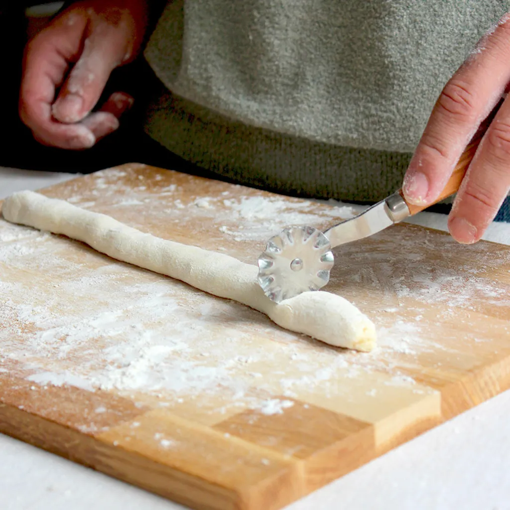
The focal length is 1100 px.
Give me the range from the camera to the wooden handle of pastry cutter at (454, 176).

0.509 m

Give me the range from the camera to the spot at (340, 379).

0.454 m

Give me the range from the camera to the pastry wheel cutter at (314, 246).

0.503 m

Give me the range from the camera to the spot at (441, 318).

0.501 m

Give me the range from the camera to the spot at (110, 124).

0.750 m

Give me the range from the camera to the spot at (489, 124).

0.507 m

